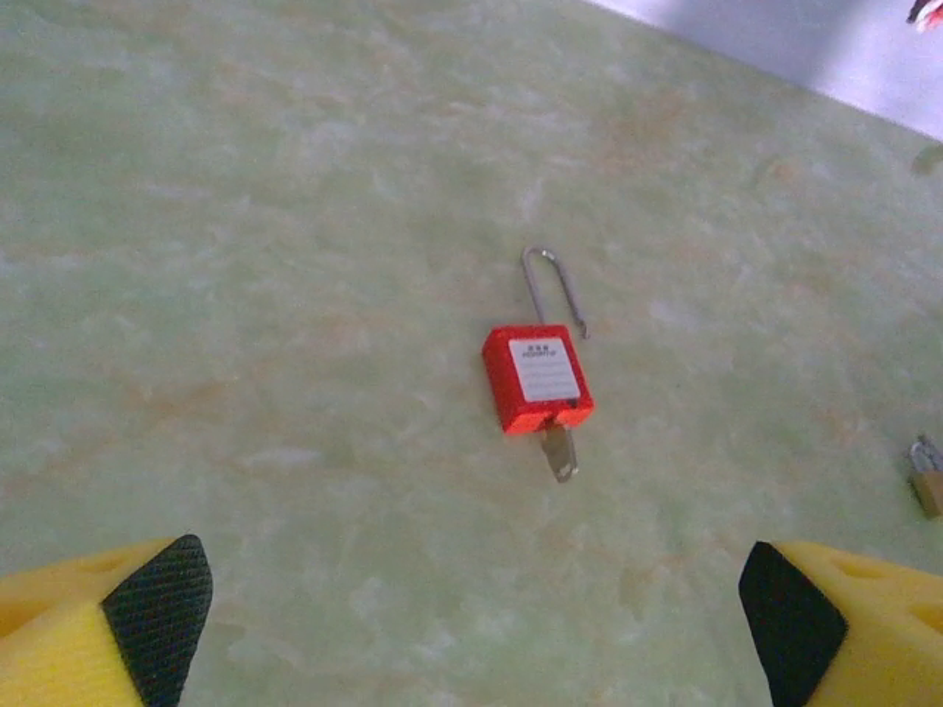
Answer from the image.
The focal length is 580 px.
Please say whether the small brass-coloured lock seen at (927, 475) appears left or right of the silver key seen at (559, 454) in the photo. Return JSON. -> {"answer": "right"}
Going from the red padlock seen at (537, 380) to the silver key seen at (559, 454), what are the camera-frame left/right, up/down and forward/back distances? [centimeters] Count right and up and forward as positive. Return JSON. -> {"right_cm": 1.0, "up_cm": -3.2, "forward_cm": -0.1}
